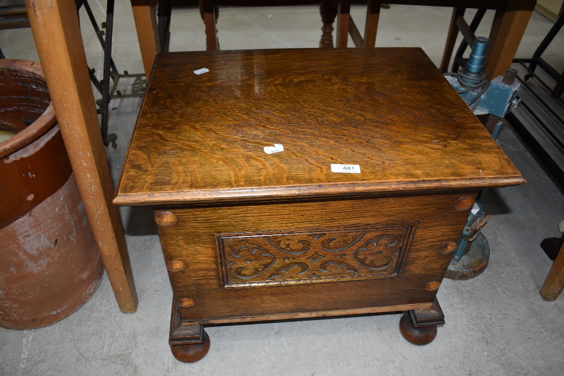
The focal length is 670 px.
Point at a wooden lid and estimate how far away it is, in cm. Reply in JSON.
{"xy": [308, 129], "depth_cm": 94.3}
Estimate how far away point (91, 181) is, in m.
0.961
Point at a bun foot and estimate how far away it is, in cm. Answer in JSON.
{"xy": [191, 350], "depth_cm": 106.8}
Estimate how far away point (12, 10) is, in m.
1.281
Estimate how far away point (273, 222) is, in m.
0.919
